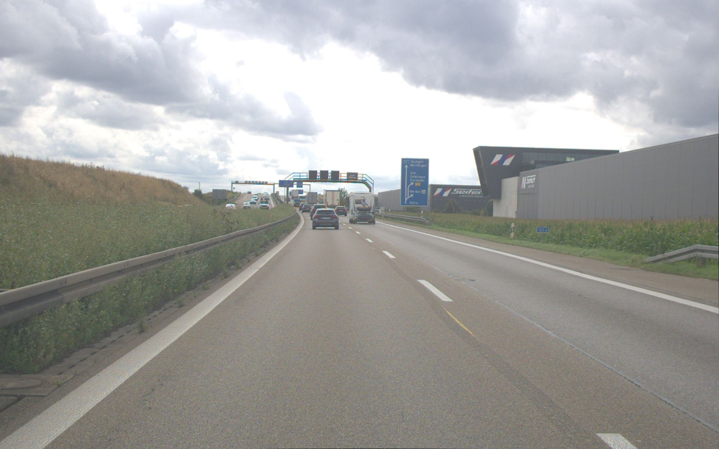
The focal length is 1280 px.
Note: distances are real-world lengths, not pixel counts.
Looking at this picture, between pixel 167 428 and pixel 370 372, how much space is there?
11.3 feet

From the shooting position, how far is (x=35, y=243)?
44.9ft

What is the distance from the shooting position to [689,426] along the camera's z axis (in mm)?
9003

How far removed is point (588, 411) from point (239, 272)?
60.1 ft

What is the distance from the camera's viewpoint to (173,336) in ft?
48.6

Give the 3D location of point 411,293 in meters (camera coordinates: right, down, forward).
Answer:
(0.95, 1.27, 22.40)

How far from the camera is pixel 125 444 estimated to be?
8.14 meters

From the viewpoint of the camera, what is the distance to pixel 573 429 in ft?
29.1

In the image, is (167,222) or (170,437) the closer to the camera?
(170,437)

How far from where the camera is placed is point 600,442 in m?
8.33

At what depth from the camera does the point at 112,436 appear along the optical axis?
847cm

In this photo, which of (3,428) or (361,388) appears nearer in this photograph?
(3,428)

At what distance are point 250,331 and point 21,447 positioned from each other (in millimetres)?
7388

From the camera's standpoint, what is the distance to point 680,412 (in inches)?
380

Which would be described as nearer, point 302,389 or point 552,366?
point 302,389

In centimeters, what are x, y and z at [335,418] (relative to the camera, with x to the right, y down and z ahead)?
(-15, 142, 923)

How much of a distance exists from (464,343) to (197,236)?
33.2 ft

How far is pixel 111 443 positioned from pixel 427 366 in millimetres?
4605

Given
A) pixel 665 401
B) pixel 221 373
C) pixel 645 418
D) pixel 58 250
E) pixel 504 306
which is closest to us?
pixel 645 418

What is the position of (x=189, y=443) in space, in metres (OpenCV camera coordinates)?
(-1.07, 1.42, 8.17)

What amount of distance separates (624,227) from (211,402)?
54.1 metres

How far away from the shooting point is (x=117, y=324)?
48.4ft

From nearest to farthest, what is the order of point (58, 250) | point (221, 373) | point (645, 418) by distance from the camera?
point (645, 418) → point (221, 373) → point (58, 250)
